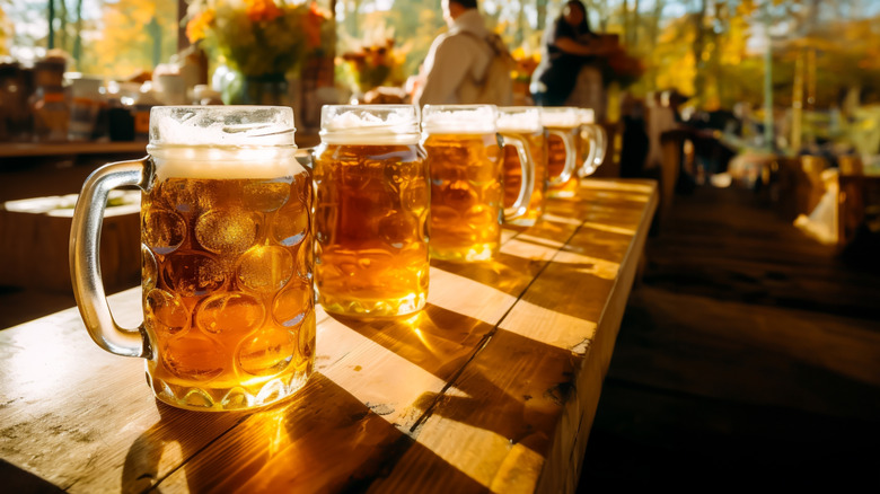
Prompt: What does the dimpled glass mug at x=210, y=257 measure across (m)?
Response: approximately 0.161 m

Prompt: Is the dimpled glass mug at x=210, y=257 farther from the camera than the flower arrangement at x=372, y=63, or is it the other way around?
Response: the flower arrangement

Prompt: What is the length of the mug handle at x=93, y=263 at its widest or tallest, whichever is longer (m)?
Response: approximately 0.120 m

